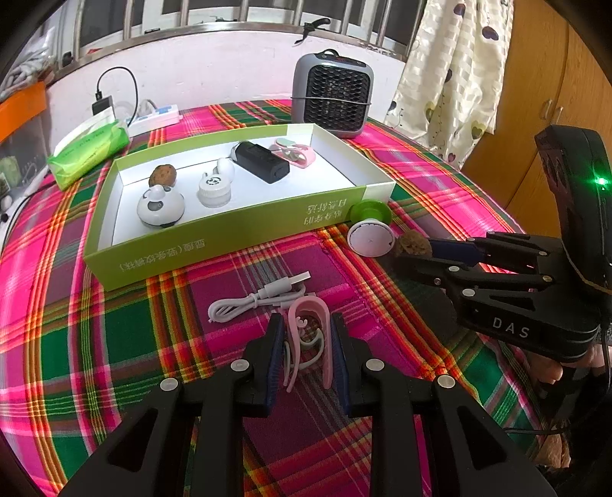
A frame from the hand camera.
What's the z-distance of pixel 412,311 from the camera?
0.147 m.
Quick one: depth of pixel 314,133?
0.264 m.
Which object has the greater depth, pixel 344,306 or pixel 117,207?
Pixel 117,207.
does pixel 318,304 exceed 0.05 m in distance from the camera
Yes.
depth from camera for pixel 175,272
0.140 m.
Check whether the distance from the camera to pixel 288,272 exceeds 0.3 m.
No.
